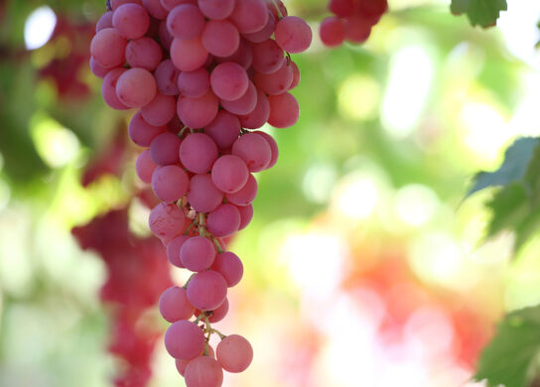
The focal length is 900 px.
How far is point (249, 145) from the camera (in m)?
0.44
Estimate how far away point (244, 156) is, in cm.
44.1
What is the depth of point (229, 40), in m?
0.42
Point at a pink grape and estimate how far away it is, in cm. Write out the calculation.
Location: (198, 110)
Edge pixels: (178, 114), (218, 105)
Size in the image = √((218 - 178)² + (114 - 105)²) = 41 px
Real size ≈ 2.0 cm
Distance = focal length · real size / size in the image = 900 · 2.0 / 41 = 43.9 cm
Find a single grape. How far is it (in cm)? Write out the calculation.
Location: (184, 340)
Edge pixels: (165, 332), (203, 348)
Size in the image = √((203 - 165)² + (348 - 332)²) = 41 px
Real size ≈ 2.0 cm
Distance = focal length · real size / size in the image = 900 · 2.0 / 41 = 43.9 cm
